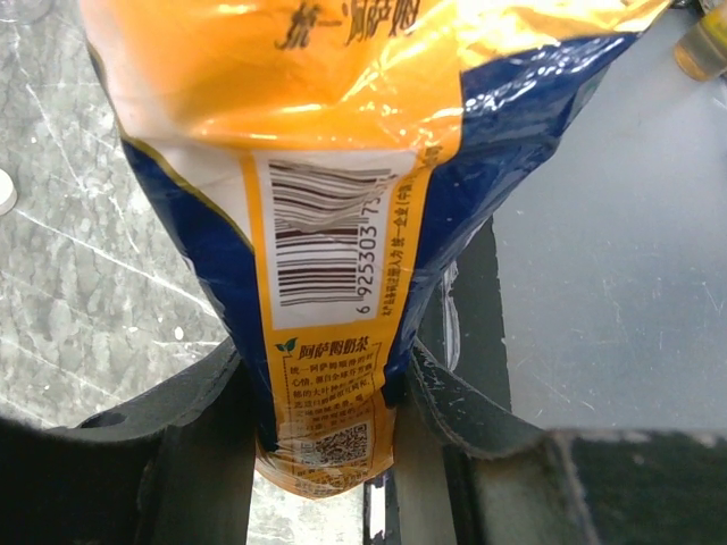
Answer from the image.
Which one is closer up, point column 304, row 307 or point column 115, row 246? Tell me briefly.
Point column 304, row 307 is closer.
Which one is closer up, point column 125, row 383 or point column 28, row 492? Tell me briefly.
Point column 28, row 492 is closer.
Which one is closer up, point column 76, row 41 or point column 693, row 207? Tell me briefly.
Point column 76, row 41 is closer.
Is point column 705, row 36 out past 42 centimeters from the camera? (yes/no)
yes
